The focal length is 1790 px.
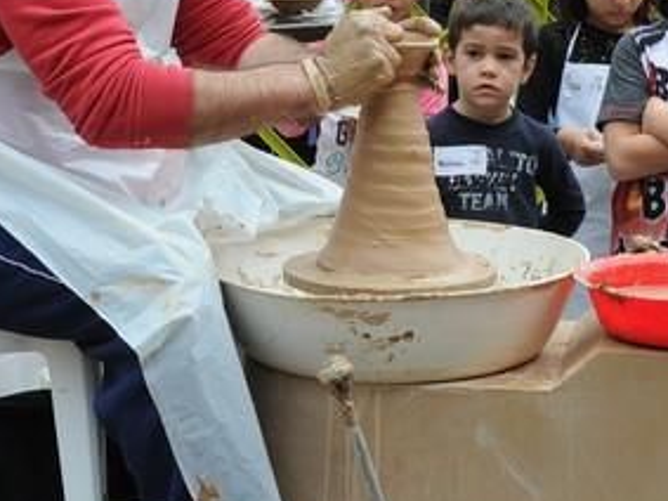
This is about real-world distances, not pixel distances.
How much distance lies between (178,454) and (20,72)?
2.19ft

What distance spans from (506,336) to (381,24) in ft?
1.64

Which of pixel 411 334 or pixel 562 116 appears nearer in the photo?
pixel 411 334

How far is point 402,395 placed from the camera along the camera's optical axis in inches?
104

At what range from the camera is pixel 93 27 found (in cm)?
267

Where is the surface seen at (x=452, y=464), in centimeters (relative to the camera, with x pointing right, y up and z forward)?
(18, -32, 267)

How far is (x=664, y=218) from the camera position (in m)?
3.78

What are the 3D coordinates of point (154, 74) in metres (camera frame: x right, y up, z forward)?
(-0.27, 0.26, 2.67)

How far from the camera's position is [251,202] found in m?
3.19

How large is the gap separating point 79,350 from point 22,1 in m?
0.57

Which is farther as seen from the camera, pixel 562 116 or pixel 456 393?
pixel 562 116

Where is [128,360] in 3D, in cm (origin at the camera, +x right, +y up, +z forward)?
(-31, -17, 277)

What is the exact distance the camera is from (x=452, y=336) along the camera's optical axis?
2.61m

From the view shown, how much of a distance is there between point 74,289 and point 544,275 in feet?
2.44

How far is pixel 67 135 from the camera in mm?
2884

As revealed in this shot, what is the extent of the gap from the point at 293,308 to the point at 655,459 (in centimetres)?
57

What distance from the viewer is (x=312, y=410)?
272 centimetres

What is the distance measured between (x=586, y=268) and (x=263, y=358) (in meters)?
0.52

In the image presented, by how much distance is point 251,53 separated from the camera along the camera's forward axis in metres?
3.31

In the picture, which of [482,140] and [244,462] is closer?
[244,462]

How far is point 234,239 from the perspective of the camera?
3.04 m
